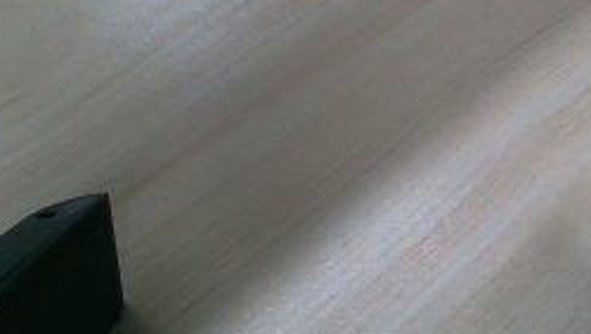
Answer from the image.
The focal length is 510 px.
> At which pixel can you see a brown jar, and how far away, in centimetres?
I'd need a view that shows the brown jar, and this one doesn't.
> So how far away from us is the point at <46, 39> in this picture?
15.6 cm
> Estimate the distance between the camera and the point at <95, 58>.
15.2 cm
> Camera-to-wooden table at <346, 72> range?
14.8 cm
